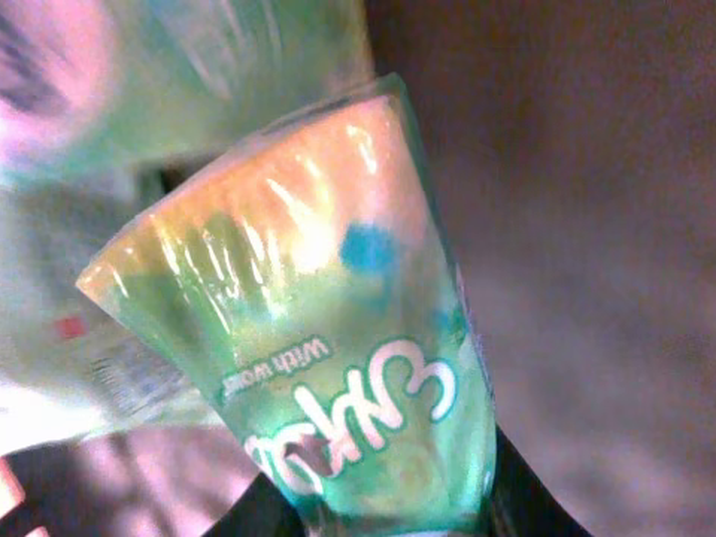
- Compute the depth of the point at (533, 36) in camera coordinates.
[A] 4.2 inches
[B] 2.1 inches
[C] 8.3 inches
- A
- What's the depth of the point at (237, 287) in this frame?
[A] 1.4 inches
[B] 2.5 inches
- B
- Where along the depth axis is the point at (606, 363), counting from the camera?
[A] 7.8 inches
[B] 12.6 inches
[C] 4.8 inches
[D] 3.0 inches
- C
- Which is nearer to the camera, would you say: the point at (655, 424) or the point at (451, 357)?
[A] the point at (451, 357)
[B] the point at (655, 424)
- A
